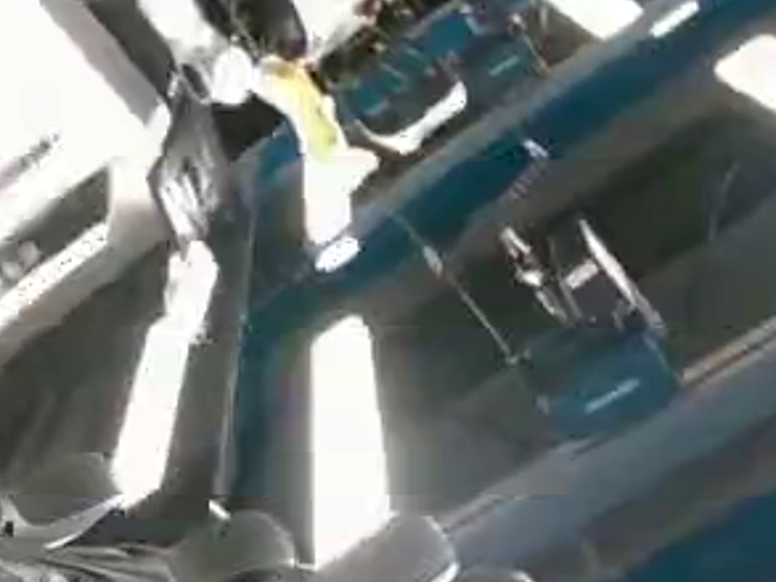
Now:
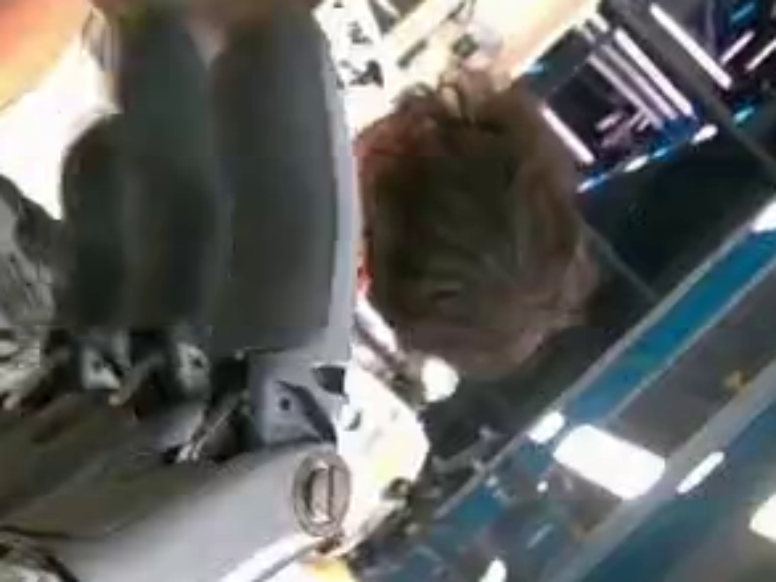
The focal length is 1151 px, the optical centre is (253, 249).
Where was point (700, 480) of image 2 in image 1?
[672, 27]
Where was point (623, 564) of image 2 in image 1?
[580, 101]
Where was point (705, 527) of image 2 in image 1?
[666, 74]
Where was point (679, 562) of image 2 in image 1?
[634, 103]
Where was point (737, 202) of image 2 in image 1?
out of view
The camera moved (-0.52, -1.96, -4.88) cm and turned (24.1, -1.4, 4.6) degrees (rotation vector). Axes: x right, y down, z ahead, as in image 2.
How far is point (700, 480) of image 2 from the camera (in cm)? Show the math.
In image 1: (672, 27)
Lens distortion: small
With the camera's turn undone = (672, 27) rotated by (-24.1, 1.4, -4.6) degrees = (706, 483)
Parallax in x = 706 − 700 = 6 px, too small to triangulate
Depth ≈ 384.2 cm
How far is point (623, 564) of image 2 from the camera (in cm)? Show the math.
In image 1: (580, 101)
Lens distortion: small
With the camera's turn undone = (580, 101) rotated by (-24.1, 1.4, -4.6) degrees = (628, 567)
Parallax in x = 628 − 623 = 5 px, too small to triangulate
Depth ≈ 386.4 cm
